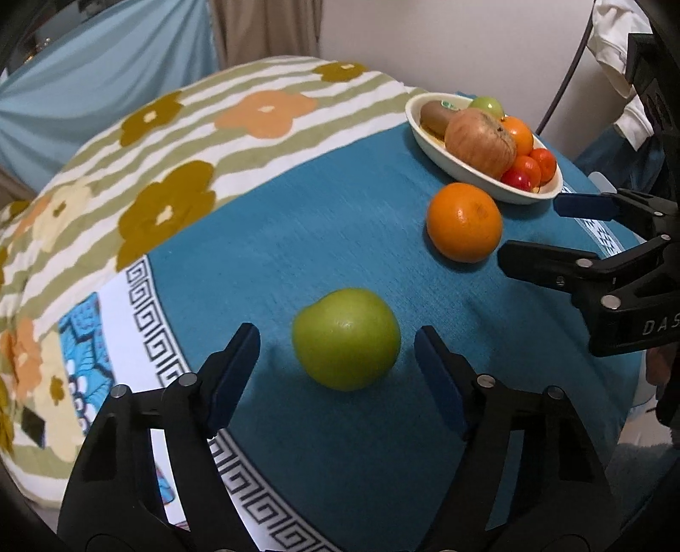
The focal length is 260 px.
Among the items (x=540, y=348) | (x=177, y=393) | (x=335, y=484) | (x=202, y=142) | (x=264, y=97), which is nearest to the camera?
(x=177, y=393)

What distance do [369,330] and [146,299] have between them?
16.4cm

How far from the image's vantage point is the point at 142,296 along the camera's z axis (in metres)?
0.157

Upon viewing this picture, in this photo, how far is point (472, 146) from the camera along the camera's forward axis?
181 mm

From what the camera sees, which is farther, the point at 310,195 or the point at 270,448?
the point at 310,195

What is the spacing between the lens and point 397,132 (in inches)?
10.82

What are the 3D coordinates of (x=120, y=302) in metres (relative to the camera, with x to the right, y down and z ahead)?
(-0.174, 0.034, 0.153)

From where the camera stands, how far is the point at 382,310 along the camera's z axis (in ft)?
0.380

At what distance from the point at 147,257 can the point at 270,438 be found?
17.1 cm

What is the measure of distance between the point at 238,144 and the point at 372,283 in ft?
1.757

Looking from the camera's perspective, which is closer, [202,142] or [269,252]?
[269,252]

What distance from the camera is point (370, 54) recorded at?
90.2cm

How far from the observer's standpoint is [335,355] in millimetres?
103

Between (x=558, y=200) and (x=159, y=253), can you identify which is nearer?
(x=558, y=200)

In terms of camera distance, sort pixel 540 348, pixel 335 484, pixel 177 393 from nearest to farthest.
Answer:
1. pixel 177 393
2. pixel 335 484
3. pixel 540 348

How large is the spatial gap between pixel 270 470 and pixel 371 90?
87.5 cm

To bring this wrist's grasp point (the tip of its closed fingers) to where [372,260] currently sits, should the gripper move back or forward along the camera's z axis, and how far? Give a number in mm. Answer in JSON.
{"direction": "forward", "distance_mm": 50}

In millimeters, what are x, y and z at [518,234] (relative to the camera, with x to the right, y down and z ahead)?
(166, -24, 199)

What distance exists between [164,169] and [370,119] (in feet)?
1.744

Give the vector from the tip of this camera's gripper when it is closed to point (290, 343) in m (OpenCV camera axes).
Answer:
(-0.028, 0.015, 0.018)

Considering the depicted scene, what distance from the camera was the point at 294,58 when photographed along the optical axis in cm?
90.1

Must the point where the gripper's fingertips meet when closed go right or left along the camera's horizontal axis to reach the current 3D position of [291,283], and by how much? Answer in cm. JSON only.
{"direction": "left", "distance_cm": 3.0}

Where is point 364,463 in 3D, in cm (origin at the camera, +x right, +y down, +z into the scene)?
(1.5, 11.3, 11.2)

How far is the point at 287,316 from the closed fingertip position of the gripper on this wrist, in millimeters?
41

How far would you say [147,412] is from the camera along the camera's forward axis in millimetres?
56

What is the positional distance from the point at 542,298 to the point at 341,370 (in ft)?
0.586

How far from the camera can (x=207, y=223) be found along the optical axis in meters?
0.197
